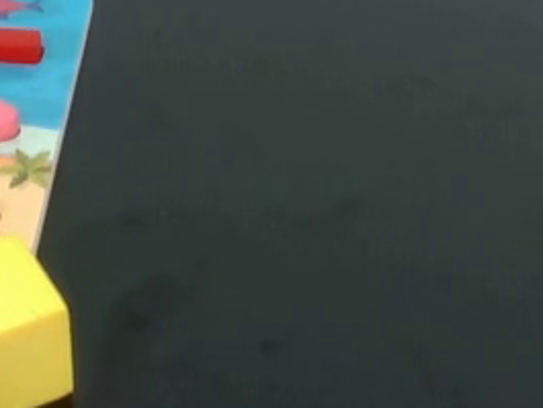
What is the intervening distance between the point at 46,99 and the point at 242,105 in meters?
0.068

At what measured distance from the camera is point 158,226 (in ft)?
1.268

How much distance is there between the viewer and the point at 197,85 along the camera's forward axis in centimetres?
44.0

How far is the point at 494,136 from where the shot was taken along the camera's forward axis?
0.434 metres

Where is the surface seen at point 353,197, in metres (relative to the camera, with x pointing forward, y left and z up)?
(0.405, -0.027, 0.002)

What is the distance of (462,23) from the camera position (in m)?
0.484

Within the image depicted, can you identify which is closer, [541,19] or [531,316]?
[531,316]

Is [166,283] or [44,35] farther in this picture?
[44,35]

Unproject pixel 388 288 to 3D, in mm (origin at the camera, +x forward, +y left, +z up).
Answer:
(378, -36, -26)

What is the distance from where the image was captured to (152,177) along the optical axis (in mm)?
403

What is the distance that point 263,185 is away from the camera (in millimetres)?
406

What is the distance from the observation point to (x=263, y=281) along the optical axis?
37.5 centimetres

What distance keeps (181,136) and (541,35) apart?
15.5 centimetres

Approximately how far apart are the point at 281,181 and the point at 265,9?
10.0 centimetres

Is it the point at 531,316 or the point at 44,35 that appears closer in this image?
the point at 531,316

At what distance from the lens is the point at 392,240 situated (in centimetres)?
39.3

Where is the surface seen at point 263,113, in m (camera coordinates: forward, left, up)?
(0.432, 0.003, 0.032)

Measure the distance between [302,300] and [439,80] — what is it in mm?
124

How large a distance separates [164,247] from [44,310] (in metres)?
0.075

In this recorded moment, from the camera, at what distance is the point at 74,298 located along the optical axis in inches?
14.23

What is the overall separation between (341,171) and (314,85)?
0.046m
